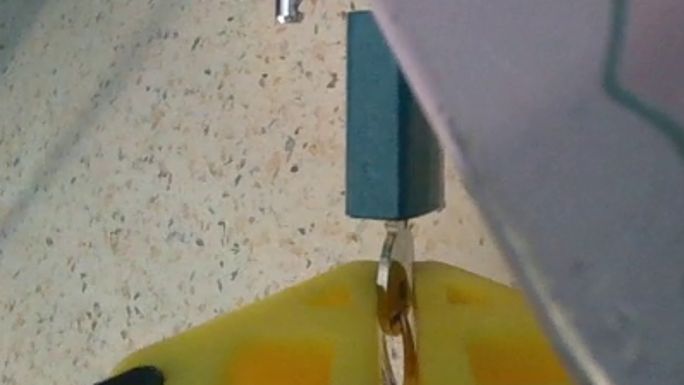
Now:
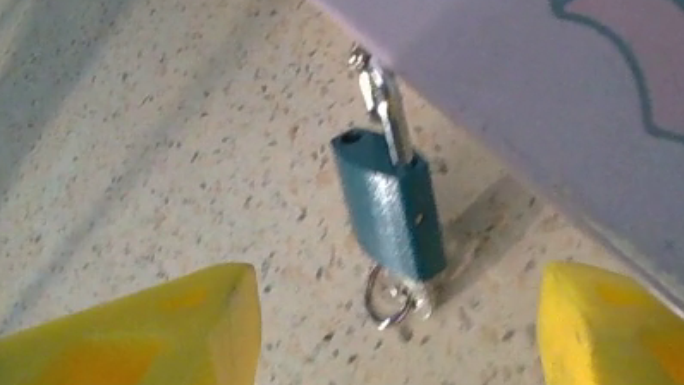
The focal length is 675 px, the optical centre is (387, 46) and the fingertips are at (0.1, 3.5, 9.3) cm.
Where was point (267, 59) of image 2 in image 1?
out of view
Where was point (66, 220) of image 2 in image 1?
[47, 137]
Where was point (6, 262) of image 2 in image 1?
out of view
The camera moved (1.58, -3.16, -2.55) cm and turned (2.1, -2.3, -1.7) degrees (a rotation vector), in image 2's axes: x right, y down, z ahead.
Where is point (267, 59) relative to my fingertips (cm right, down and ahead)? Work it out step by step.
Match in image 1: out of view, so can't triangulate
Depth by eye ≈ 21.5 cm
Right of the camera = (x - centre x) * depth / focal length = (267 - 387) * 21.5 / 675 = -3.8 cm
Down from the camera = (y - centre y) * depth / focal length = (59 - 46) * 21.5 / 675 = 0.4 cm
Offset = (right, down, depth) - fingertips = (-3.8, 0.4, 21.5) - (0.1, 3.5, 9.3) = (-3.9, -3.1, 12.2) cm
Between the fingers? no
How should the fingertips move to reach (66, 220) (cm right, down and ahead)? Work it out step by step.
Match in image 1: (47, 137)
Lens distortion: small
With the camera's turn undone = (47, 137) rotated by (-2.1, 2.3, 1.7) degrees = (76, 151)
Disparity in y = 151 - 220 = -69 px
Pixels from centre = 151 - 46 = 105 px
Depth = (focal length * move down - pixels from centre * move ahead) / disparity = (675 * (-3.16) - 105 * (-2.55)) / (-69) = (-2133 - (-267.75)) / (-69) = -1865.25 / (-69) = 27.0 cm
Right of the camera ≈ -13.0 cm
Down from the camera ≈ 7.0 cm
Offset = (right, down, depth) - fingertips = (-13.0, 7.0, 27.0) - (0.1, 3.5, 9.3) = (-13.1, 3.5, 17.7) cm
Between the fingers? no
